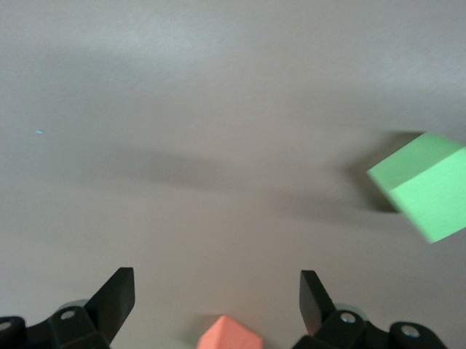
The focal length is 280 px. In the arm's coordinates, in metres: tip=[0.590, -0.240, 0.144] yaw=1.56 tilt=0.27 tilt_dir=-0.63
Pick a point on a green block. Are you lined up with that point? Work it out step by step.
Green block: at (421, 178)
Spot straight below the gripper: (248, 193)
Error right in the image ≈ 0.142 m
Error up in the image ≈ 0.042 m
Image right, in the arm's axes = (cos(yaw), sin(yaw)) = (cos(1.56), sin(1.56)) = (0.011, 1.000)
Image up, in the arm's axes = (-sin(yaw), cos(yaw)) = (-1.000, 0.011)
Move = error right × image right + error up × image up = 0.142 × (0.011, 1.000) + 0.042 × (-1.000, 0.011) = (-0.040, 0.142) m
Goal = tip + move = (0.590, -0.240) + (-0.040, 0.142) = (0.550, -0.098) m
Length of the move = √((-0.040)² + 0.142²) = 0.148 m
Lined up (within 0.02 m)? 0.148 ≥ 0.02, so no
